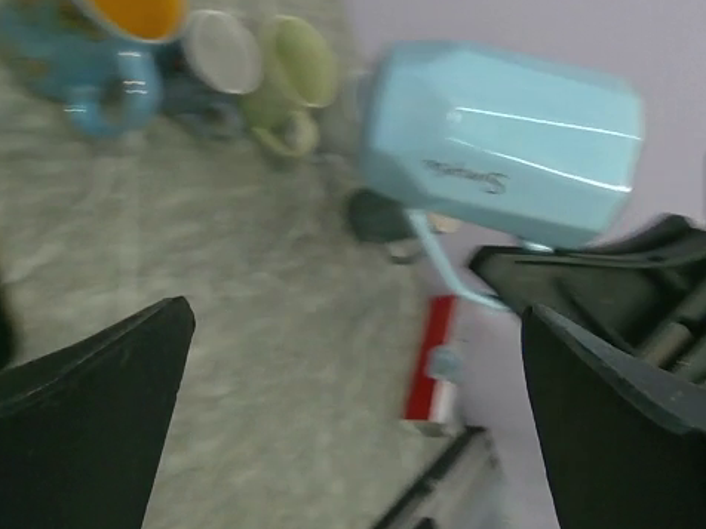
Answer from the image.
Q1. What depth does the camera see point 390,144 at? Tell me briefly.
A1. About 9.1 inches from the camera.

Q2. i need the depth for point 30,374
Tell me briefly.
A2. Close to 3.8 inches.

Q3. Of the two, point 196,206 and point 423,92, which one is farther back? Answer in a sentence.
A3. It would be point 196,206.

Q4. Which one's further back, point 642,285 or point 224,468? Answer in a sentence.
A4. Point 224,468 is further away.

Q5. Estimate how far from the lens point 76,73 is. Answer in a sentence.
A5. It's about 15.7 inches away.

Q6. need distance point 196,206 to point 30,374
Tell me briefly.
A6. Around 17.3 inches, point to point.

